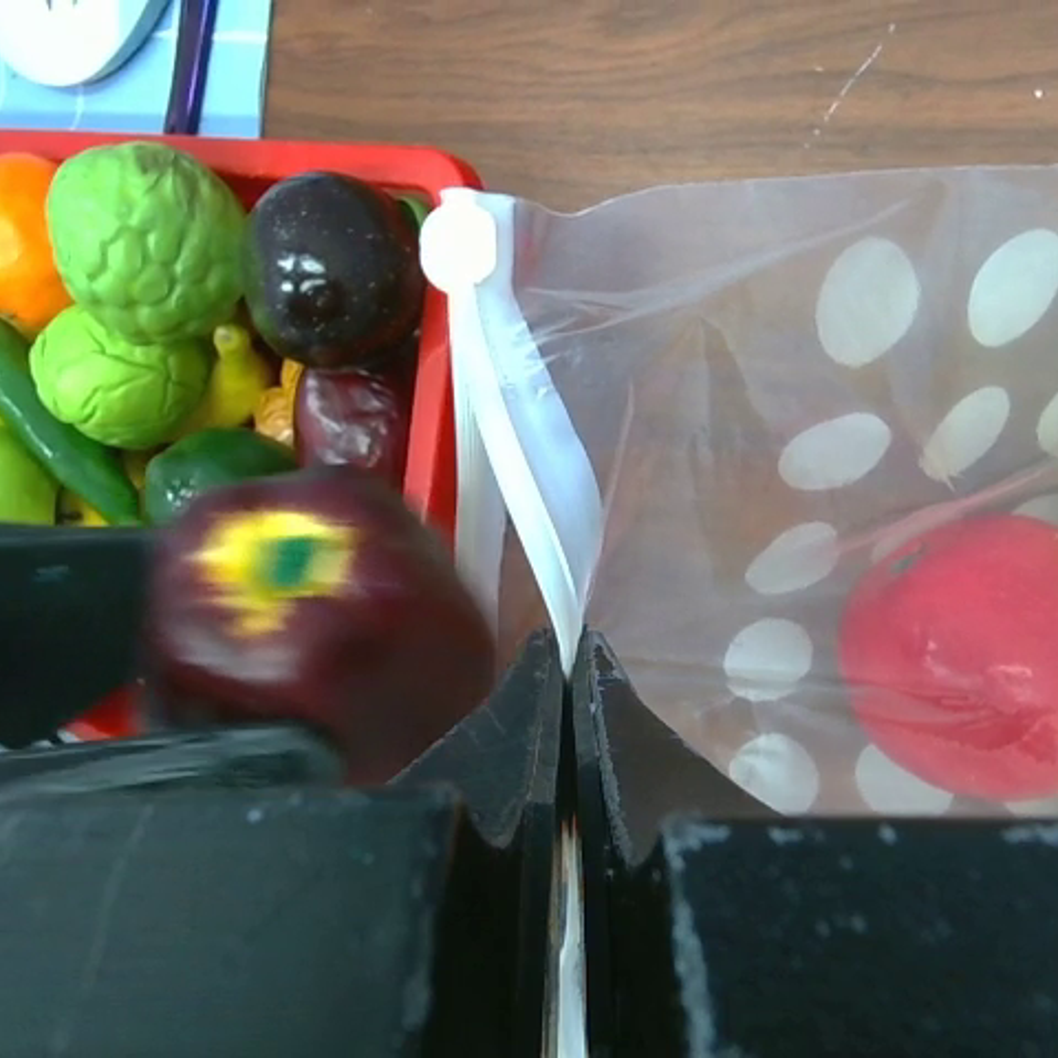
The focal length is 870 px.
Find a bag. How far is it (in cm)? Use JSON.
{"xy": [915, 549], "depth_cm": 28.1}
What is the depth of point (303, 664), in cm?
14.0
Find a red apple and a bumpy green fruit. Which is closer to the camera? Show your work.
Red apple: at (307, 600), depth ≈ 14.3 cm
Bumpy green fruit: at (146, 221), depth ≈ 30.4 cm
Compare the depths: 14.3 < 30.4
Closer to the camera: red apple
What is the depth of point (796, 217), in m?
0.302
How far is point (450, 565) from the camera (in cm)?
16.4
